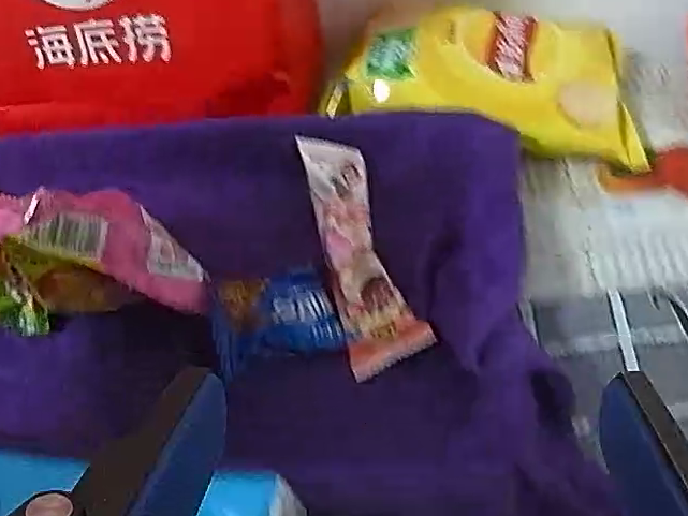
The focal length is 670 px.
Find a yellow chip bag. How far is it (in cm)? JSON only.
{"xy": [498, 80], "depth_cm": 38.1}
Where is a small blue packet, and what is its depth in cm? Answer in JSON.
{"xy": [294, 322], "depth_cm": 28.5}
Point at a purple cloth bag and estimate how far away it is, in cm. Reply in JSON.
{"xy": [401, 424], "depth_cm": 26.2}
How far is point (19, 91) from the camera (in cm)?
36.0
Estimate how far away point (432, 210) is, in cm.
34.1
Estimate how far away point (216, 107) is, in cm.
36.3
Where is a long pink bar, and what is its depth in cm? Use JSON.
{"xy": [364, 274], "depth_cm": 29.4}
